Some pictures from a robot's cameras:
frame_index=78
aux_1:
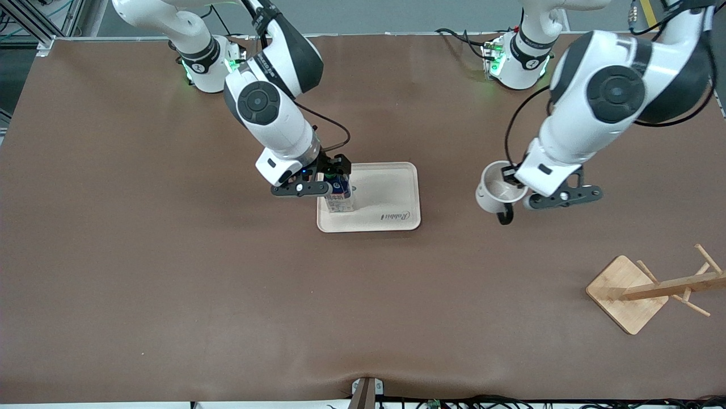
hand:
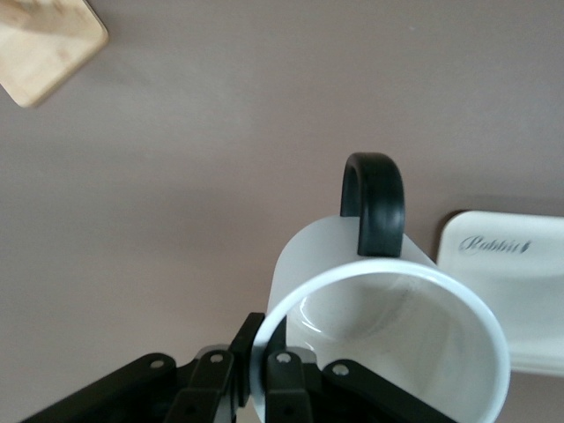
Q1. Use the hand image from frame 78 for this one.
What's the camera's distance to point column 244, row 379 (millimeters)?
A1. 126

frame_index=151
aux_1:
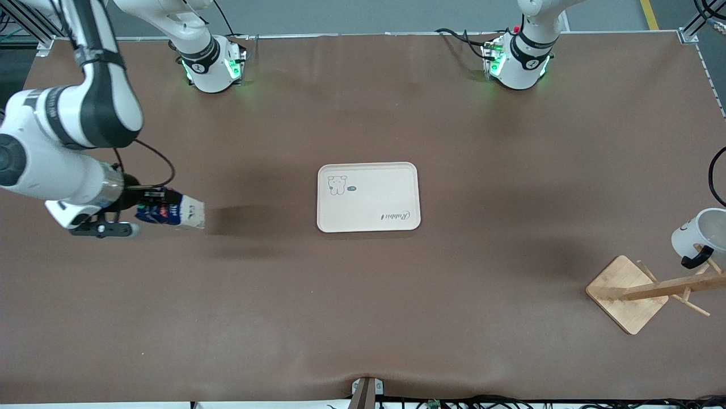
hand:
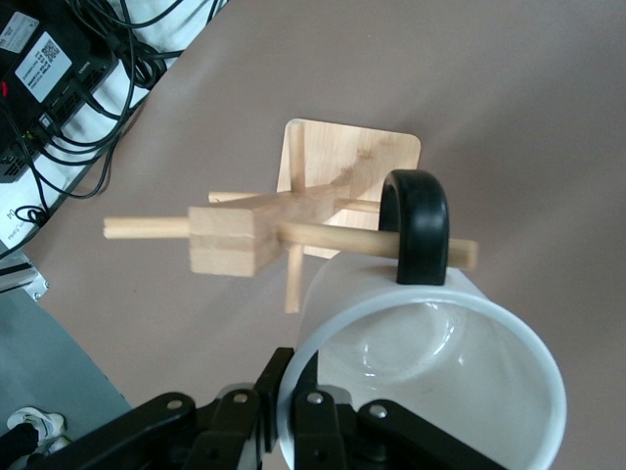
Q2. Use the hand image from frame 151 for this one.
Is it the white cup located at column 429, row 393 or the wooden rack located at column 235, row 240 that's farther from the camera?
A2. white cup

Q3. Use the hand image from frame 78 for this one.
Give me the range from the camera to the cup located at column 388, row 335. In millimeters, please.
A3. 197

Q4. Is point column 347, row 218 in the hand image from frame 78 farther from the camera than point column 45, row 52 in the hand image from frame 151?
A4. no

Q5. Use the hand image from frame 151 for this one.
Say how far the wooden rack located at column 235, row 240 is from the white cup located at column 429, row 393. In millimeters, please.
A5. 125

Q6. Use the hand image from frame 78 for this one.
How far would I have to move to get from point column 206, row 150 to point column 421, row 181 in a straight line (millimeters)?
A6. 285

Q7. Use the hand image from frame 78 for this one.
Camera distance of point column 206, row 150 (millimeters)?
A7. 456

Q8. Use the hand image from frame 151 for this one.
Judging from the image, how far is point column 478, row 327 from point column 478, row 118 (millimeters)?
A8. 321

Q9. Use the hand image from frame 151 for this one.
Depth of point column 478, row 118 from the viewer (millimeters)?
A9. 423

